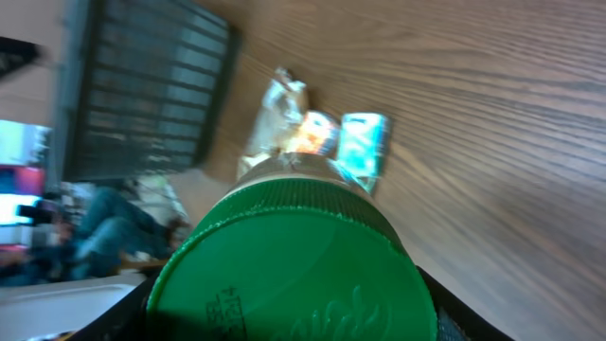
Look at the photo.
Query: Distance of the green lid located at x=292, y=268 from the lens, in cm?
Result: 6.5
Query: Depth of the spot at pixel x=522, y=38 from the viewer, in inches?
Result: 10.9
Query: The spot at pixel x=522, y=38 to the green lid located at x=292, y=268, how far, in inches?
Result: 12.8
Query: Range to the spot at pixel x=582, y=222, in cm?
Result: 23.8
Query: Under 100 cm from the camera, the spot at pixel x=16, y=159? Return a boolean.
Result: false
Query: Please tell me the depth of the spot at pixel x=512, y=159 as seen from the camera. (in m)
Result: 0.274
